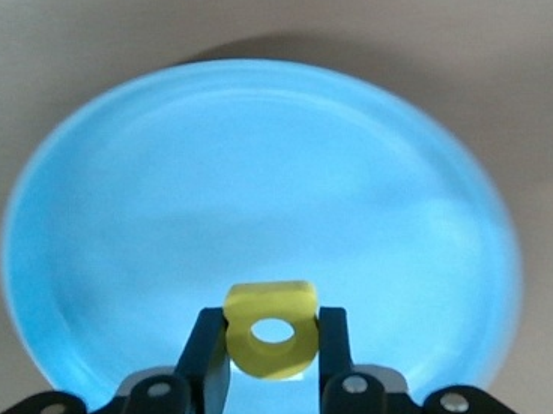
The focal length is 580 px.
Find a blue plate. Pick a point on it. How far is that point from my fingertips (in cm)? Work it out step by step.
Where the fingertips would meet: at (273, 341), depth ~ 16.4 cm
Blue plate: at (209, 176), depth ~ 22.4 cm
Forward = object depth - fingertip depth = 22.4 - 16.4 = 6.0 cm
Right of the fingertips ~ -2.8 cm
Down from the fingertips ~ -4.1 cm
Distance = sqrt(forward**2 + right**2 + down**2) = sqrt(6.0**2 + (-2.8)**2 + (-4.1)**2) = 7.8 cm
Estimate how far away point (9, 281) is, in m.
0.219
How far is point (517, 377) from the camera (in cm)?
26.4
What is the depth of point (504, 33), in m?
0.206
